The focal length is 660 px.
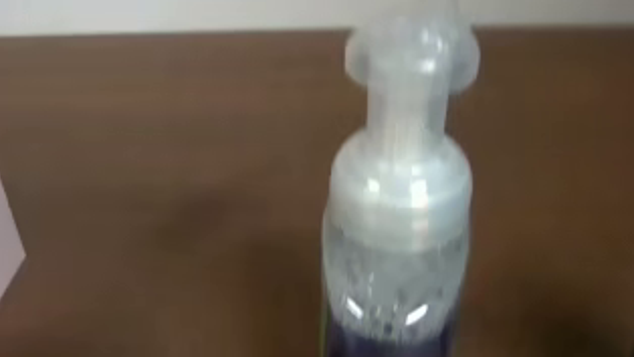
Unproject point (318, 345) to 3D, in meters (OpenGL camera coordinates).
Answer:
(0.000, -0.077, -0.306)

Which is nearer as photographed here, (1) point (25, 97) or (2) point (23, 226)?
(2) point (23, 226)

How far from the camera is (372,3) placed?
597 millimetres

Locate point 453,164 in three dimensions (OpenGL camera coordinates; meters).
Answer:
(0.037, 0.004, -0.186)

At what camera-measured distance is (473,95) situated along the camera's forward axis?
0.501 m

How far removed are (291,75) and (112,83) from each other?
14.7 cm

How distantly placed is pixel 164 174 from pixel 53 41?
10.51 inches

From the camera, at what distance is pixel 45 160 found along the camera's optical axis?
432 mm

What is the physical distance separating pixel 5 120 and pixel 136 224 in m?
0.179

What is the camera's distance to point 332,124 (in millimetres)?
469

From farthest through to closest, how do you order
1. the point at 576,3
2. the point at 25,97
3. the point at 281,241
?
the point at 576,3
the point at 25,97
the point at 281,241

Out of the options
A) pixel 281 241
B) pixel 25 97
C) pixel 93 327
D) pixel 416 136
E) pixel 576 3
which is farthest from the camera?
pixel 576 3

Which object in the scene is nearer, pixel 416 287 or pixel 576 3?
pixel 416 287

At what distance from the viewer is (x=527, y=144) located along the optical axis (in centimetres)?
44.8

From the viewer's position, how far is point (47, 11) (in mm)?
594

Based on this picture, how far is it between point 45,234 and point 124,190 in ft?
0.185

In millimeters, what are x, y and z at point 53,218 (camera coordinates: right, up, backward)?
(-158, -24, -381)

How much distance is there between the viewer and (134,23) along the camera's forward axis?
604 mm

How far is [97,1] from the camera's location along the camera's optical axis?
23.22 inches

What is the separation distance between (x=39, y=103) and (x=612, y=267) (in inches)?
16.16

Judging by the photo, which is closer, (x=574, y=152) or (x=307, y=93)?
(x=574, y=152)

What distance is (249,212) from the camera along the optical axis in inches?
15.17

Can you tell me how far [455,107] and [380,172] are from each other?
0.319 meters
